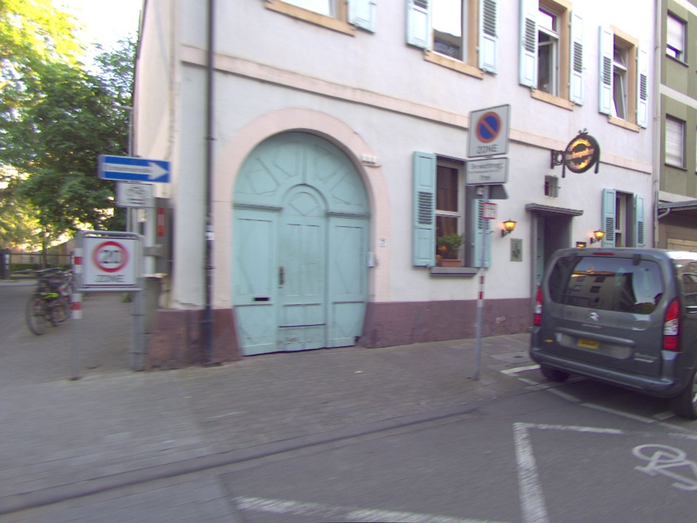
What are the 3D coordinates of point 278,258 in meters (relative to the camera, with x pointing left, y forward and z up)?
(1.08, 6.65, 0.05)

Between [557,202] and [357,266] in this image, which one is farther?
[557,202]

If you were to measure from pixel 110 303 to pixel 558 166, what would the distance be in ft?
40.0

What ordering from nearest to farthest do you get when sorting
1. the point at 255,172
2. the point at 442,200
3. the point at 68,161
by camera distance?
the point at 255,172
the point at 442,200
the point at 68,161

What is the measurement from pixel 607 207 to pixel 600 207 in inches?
8.7

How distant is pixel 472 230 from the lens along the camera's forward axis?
8.22m

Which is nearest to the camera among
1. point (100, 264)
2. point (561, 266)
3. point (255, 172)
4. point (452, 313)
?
point (561, 266)

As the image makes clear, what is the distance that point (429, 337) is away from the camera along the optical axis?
7764 millimetres

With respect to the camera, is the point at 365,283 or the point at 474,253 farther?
the point at 474,253

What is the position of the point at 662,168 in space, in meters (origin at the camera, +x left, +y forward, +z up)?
(-9.07, 11.95, 2.59)

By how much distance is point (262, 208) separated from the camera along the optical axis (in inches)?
257

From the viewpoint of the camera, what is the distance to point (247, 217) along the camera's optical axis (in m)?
6.38

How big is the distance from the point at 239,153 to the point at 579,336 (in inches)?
197

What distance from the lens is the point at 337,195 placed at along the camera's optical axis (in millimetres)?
7153

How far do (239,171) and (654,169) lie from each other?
11.4 metres

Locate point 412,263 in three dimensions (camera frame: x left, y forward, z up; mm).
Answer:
(-1152, 7608, -44)

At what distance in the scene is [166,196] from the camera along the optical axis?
6.31 meters

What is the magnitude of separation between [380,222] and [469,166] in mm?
2083

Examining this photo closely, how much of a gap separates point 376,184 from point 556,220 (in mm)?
5083

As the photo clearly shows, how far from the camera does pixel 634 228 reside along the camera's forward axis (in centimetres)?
1105

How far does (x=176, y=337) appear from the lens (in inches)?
227

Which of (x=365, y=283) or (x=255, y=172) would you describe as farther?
(x=365, y=283)

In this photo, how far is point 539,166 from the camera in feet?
30.6
